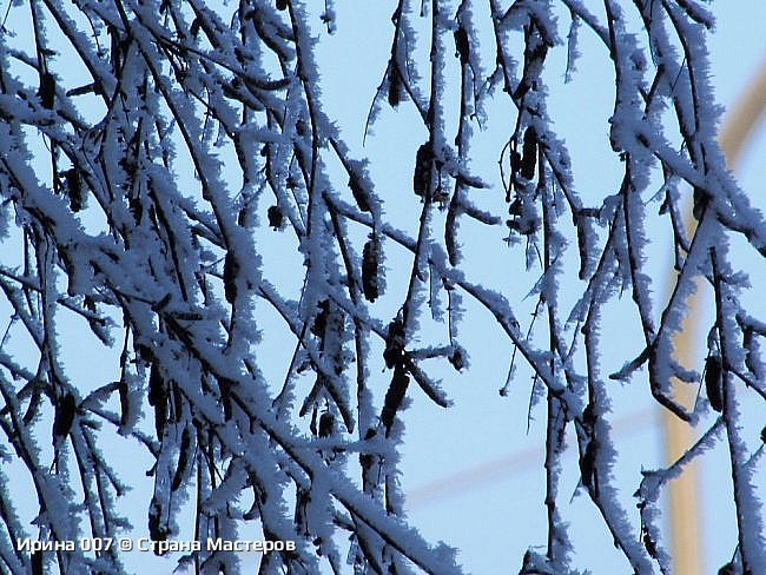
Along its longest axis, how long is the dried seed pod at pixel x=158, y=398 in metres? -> About 0.029 m.
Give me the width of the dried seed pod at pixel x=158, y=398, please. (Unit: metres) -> About 0.007 m.
